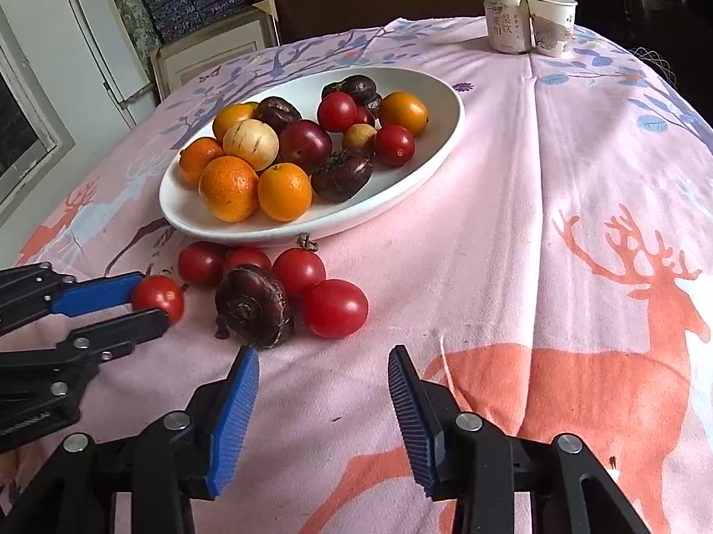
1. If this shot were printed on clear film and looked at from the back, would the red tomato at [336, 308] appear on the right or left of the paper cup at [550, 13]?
Right.
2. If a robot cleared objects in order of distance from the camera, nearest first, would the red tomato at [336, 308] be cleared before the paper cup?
Yes.
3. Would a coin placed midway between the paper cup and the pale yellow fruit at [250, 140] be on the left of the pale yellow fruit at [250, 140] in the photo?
No.
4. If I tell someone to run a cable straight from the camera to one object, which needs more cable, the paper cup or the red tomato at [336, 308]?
The paper cup.
